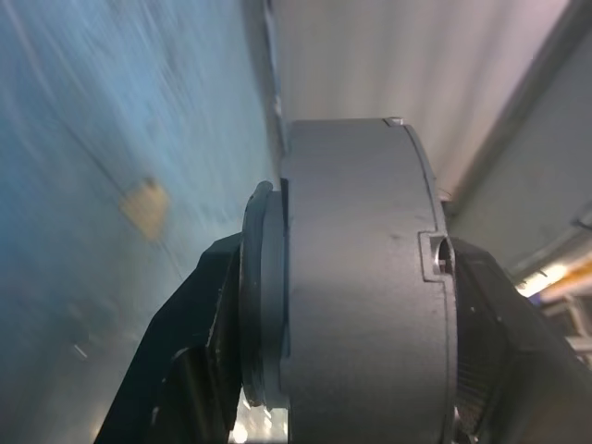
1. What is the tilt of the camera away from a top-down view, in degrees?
Approximately 88 deg.
